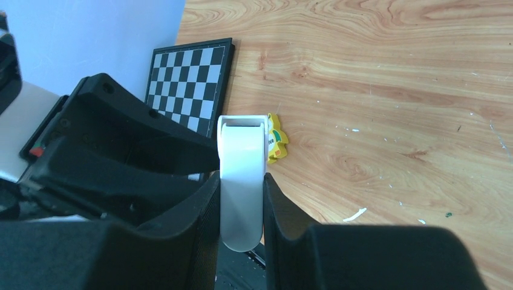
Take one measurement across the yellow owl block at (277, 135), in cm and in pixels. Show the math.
Actual size ≈ 6.5 cm
Opposite edges: (277, 159), (278, 119)
Size in the image = sqrt((278 - 277)^2 + (159 - 119)^2) = 40 px
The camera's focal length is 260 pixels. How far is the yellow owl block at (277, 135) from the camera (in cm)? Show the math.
Depth = focal length * actual size / size in the image = 260 * 6.5 / 40 = 42.2 cm
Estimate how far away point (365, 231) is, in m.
0.034
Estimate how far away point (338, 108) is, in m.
0.351
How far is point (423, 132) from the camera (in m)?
0.282
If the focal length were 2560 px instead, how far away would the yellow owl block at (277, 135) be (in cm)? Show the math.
Depth = focal length * actual size / size in the image = 2560 * 6.5 / 40 = 416.0 cm
